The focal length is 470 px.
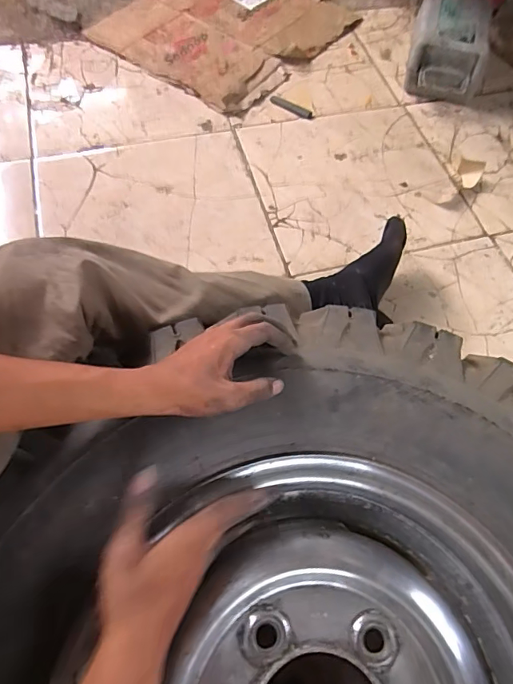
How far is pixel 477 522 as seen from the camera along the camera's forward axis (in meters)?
0.43

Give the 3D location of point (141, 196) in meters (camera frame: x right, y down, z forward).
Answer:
(-0.208, -0.269, 0.862)

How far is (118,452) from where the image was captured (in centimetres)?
44.0

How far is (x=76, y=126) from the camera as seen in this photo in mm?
938

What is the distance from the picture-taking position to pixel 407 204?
2.788 feet

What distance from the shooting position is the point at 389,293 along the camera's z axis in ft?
2.52

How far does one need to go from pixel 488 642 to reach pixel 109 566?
353 millimetres

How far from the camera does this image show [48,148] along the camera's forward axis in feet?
3.04

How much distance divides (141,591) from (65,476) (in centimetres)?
12.1

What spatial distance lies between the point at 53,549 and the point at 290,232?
0.60 metres

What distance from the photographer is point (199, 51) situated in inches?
40.78

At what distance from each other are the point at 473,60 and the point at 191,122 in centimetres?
57.5

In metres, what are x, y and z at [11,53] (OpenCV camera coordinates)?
(-0.526, -0.623, 1.019)

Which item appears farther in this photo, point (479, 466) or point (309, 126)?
point (309, 126)

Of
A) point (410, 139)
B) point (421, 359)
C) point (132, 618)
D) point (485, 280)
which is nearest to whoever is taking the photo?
point (132, 618)

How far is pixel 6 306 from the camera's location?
0.44 metres

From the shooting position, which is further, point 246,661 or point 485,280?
point 485,280

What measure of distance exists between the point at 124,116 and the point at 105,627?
90.7 cm

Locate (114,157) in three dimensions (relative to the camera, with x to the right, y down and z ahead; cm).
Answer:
(-27.6, -36.4, 91.9)

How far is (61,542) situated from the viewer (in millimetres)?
416

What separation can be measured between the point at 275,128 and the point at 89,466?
777mm

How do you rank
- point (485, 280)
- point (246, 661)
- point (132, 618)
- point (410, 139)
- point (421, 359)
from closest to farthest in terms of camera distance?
point (132, 618)
point (246, 661)
point (421, 359)
point (485, 280)
point (410, 139)

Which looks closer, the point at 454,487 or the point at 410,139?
the point at 454,487
